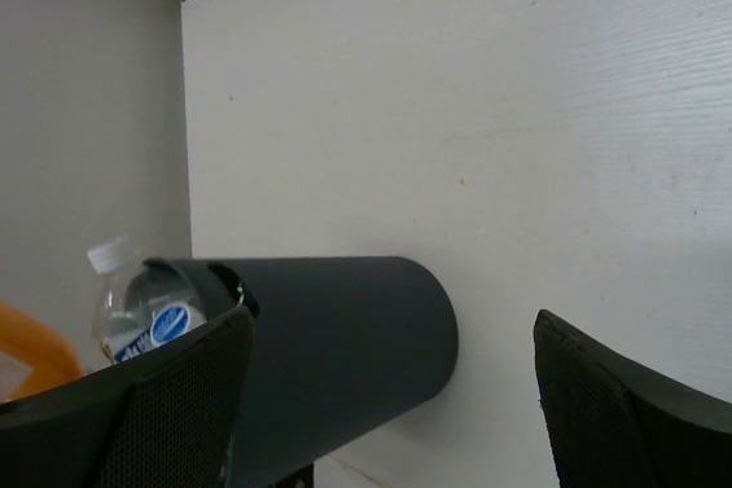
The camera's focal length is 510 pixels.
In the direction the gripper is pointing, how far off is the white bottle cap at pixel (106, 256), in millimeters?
138
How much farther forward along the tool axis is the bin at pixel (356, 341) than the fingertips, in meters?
0.115
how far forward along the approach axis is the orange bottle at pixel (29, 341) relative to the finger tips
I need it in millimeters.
107
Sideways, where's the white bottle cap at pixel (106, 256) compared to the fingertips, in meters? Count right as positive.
-0.204
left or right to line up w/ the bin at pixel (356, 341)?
left
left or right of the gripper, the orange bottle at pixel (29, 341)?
left
